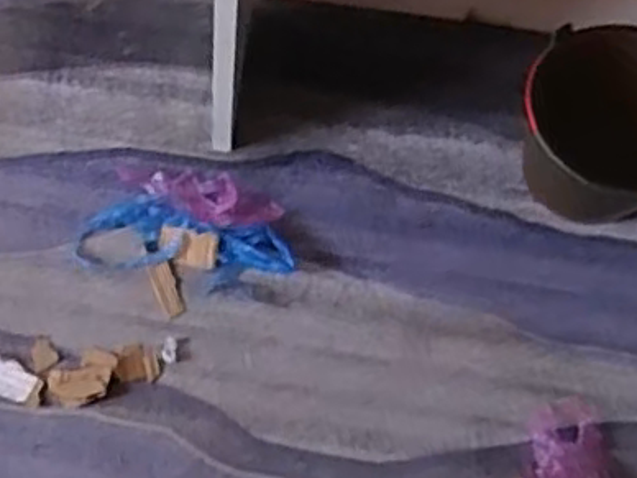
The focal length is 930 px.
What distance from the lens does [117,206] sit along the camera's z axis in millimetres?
1355

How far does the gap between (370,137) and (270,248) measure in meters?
0.241

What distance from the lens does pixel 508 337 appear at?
135.1cm

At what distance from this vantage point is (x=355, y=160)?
142.9 centimetres

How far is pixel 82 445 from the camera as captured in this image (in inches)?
48.49

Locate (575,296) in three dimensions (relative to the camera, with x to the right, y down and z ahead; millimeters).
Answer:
(359, 82, 1386)

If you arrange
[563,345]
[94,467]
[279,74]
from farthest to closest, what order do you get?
1. [279,74]
2. [563,345]
3. [94,467]

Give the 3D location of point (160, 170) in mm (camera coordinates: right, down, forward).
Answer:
(-244, -105, 1397)

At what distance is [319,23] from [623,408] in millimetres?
751

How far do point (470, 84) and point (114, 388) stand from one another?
76.9cm

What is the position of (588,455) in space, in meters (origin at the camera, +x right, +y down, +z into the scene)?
(0.348, 0.285, 1.277)

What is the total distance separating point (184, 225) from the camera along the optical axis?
4.411 feet

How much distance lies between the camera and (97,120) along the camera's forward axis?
142.1 centimetres

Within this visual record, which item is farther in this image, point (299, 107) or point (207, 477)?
point (299, 107)

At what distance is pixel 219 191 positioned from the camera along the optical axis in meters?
1.390

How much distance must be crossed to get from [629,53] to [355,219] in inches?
16.80

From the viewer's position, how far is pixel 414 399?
51.13 inches

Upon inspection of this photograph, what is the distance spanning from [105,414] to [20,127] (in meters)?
0.480

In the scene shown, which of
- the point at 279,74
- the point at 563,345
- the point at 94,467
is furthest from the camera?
the point at 279,74

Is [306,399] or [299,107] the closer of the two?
[306,399]

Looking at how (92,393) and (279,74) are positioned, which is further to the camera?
(279,74)

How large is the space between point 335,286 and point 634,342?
41.6 centimetres

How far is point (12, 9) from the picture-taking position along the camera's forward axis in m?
1.501
